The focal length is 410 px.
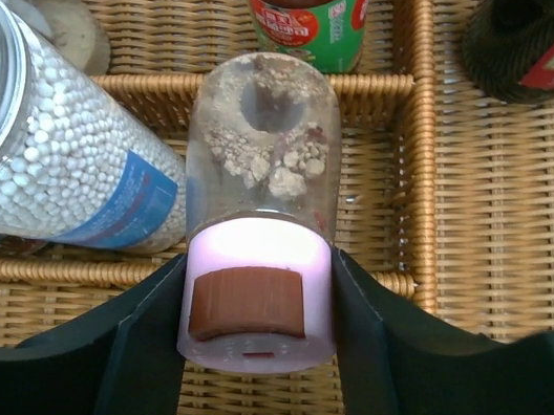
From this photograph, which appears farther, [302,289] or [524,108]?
[524,108]

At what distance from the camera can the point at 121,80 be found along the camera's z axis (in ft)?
0.604

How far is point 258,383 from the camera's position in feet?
0.681

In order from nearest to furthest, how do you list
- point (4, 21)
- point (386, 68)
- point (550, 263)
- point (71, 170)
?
point (4, 21) → point (71, 170) → point (550, 263) → point (386, 68)

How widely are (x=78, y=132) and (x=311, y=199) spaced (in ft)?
0.227

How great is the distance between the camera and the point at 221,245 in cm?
11.5

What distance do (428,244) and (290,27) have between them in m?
0.100

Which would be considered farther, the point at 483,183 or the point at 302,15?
the point at 483,183

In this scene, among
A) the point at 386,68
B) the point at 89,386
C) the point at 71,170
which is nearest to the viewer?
the point at 89,386

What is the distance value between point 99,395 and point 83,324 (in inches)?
0.81

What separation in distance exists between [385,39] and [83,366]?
0.225 metres

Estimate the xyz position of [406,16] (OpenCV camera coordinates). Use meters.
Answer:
(0.059, -0.088, 0.188)

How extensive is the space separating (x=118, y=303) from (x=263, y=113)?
7.4 cm

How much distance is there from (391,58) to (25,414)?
0.228 m

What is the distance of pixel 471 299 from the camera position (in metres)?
0.202

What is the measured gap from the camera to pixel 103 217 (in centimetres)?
14.3

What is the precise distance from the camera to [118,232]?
0.160 meters

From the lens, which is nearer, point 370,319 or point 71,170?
point 370,319

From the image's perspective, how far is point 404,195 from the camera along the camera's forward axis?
0.184 meters

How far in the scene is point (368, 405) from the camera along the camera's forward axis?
0.277 feet

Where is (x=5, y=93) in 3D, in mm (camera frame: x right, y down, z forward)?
(-59, -25, 89)

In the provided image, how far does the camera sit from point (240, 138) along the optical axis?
132 millimetres

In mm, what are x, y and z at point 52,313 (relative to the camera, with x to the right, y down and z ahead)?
(-122, 58, 223)
